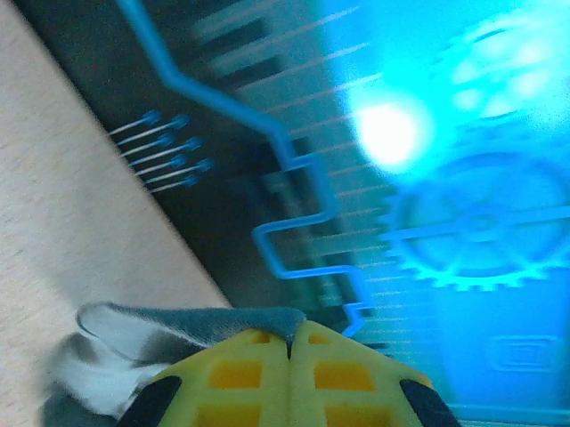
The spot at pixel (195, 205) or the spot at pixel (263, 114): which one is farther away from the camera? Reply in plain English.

Of the spot at pixel (195, 205) and the spot at pixel (263, 114), the camera is farther from the spot at pixel (195, 205).

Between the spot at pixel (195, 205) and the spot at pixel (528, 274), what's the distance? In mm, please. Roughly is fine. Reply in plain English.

Taking depth into account, the spot at pixel (195, 205) and the spot at pixel (528, 274) are 539 mm apart.

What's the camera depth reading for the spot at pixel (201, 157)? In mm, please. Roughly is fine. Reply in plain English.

The distance between the lens and the spot at pixel (201, 157) is 524 mm.

